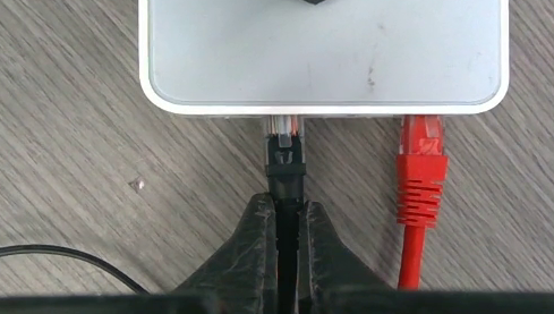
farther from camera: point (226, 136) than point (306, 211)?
yes

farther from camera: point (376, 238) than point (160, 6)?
yes

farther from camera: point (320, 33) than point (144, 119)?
no

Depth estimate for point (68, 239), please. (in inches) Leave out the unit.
5.9

